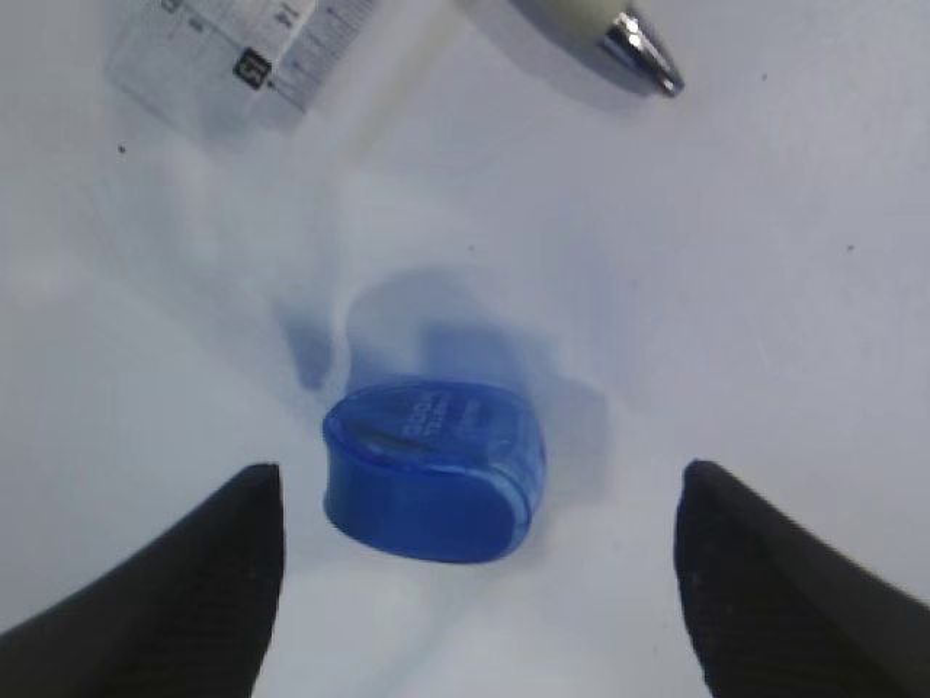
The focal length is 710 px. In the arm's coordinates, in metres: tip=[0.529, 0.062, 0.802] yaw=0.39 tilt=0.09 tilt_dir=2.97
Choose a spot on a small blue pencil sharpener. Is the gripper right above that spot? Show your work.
Small blue pencil sharpener: at (438, 464)
Where the gripper would land: (479, 513)
Gap right in the image ≈ -0.006 m
Gap up in the image ≈ 0.012 m
Image right, in the arm's axes = (cos(yaw), sin(yaw)) = (cos(0.39), sin(0.39)) = (0.925, 0.380)
Image up, in the arm's axes = (-sin(yaw), cos(yaw)) = (-0.380, 0.925)
Move = gap right · image right + gap up · image up = -0.006 · (0.925, 0.380) + 0.012 · (-0.380, 0.925) = (-0.010, 0.009) m
Target = tip + move = (0.529, 0.062) + (-0.010, 0.009) = (0.519, 0.071) m
Distance to move = √((-0.010)² + 0.009²) = 0.013 m
Lined up (within 0.02 m)? 0.013 < 0.02, so yes
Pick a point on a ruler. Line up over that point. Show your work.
Ruler: at (214, 64)
Where the gripper would land: (479, 513)
Gap right in the image ≈ -0.049 m
Gap up in the image ≈ 0.071 m
Image right, in the arm's axes = (cos(yaw), sin(yaw)) = (cos(0.39), sin(0.39)) = (0.925, 0.380)
Image up, in the arm's axes = (-sin(yaw), cos(yaw)) = (-0.380, 0.925)
Move = gap right · image right + gap up · image up = -0.049 · (0.925, 0.380) + 0.071 · (-0.380, 0.925) = (-0.072, 0.047) m
Target = tip + move = (0.529, 0.062) + (-0.072, 0.047) = (0.457, 0.109) m
Distance to move = √((-0.072)² + 0.047²) = 0.086 m
Lined up to begin with (within 0.02 m)? 0.086 ≥ 0.02, so no
